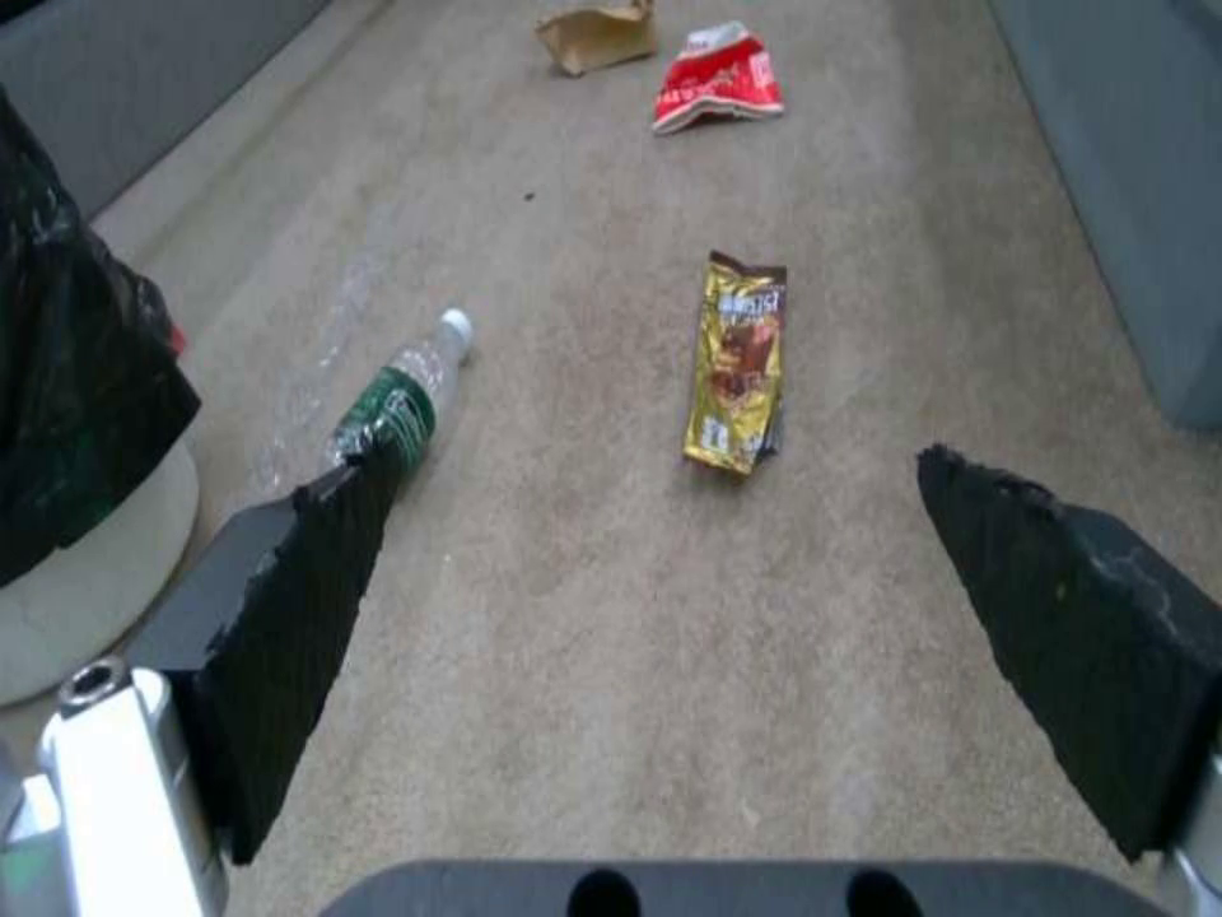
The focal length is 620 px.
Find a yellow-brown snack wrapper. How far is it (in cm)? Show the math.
Location: (736, 403)
Endpoints: (695, 359), (780, 369)
Apparent span = √((780 − 695)² + (369 − 359)²) = 86 px
Actual span ≈ 7.0 cm
Distance = focal length × actual span ÷ apparent span = 620 × 7.0 ÷ 86 = 50.5 cm
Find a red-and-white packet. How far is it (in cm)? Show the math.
Location: (719, 74)
Endpoints: (664, 83), (771, 66)
Apparent span = √((771 − 664)² + (83 − 66)²) = 108 px
Actual span ≈ 13.5 cm
Distance = focal length × actual span ÷ apparent span = 620 × 13.5 ÷ 108 = 77.5 cm
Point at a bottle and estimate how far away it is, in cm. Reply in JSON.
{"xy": [405, 403], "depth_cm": 48.9}
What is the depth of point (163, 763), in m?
0.059
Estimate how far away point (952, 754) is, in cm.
34.2
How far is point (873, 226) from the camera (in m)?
0.619
